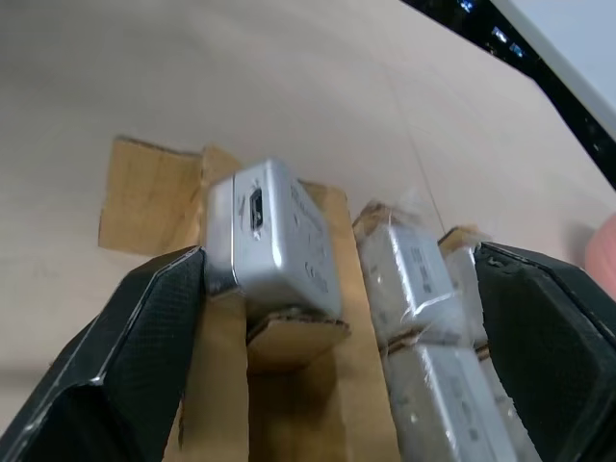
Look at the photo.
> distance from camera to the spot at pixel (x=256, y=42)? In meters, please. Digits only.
0.282
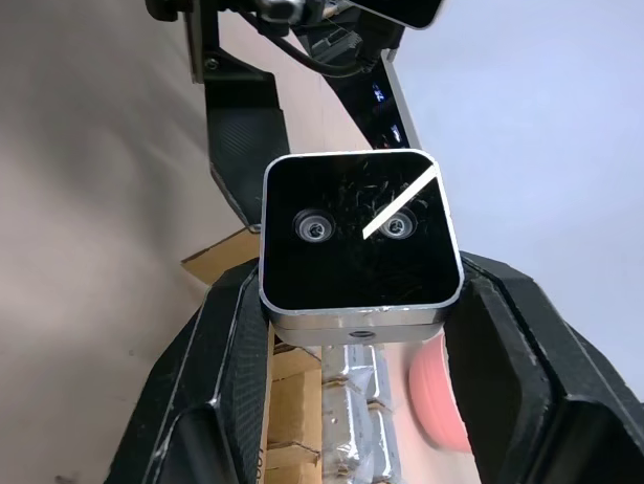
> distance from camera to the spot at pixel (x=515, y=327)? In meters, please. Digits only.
0.067
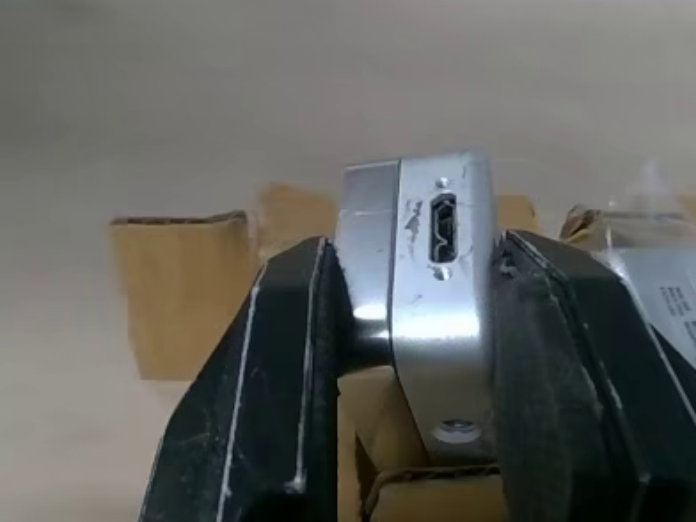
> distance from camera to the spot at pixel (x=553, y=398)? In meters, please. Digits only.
0.067
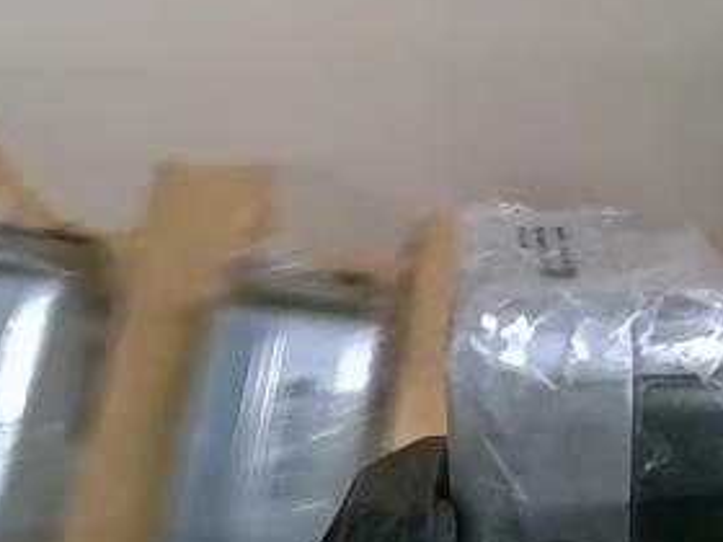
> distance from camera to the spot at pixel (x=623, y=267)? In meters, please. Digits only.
0.086
